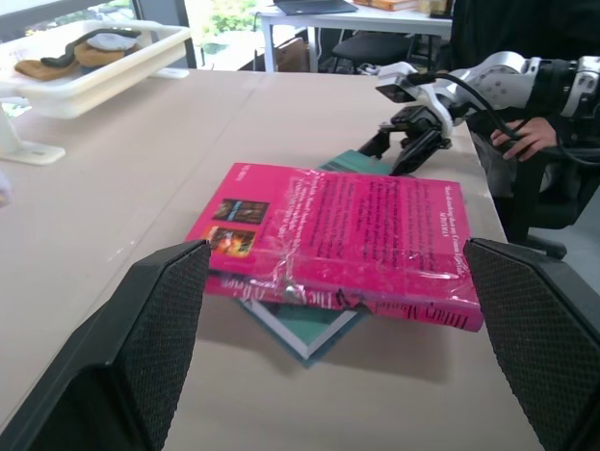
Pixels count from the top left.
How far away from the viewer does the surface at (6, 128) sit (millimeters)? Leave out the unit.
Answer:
467
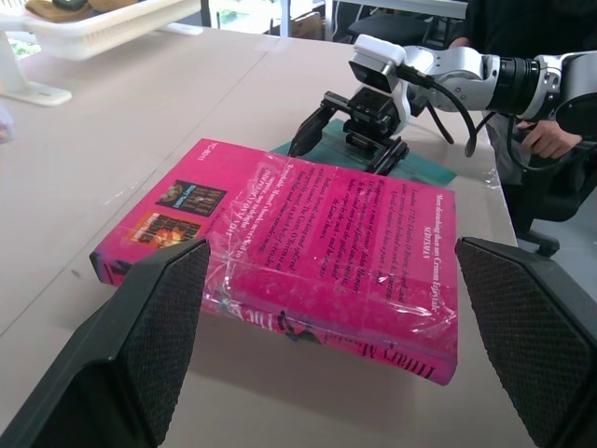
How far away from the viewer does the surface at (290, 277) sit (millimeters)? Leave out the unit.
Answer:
212
